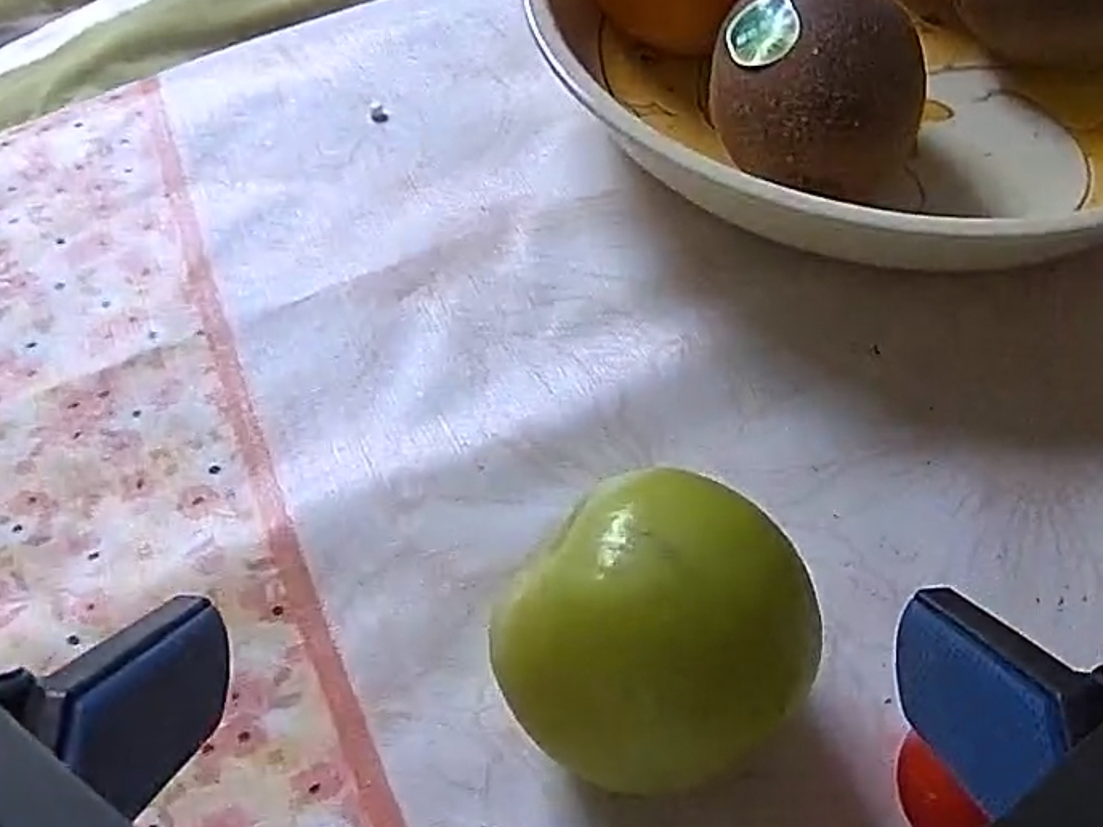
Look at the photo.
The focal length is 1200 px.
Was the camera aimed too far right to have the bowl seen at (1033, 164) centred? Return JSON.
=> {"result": "no"}
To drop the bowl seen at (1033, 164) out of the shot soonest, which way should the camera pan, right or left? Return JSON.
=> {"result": "left"}
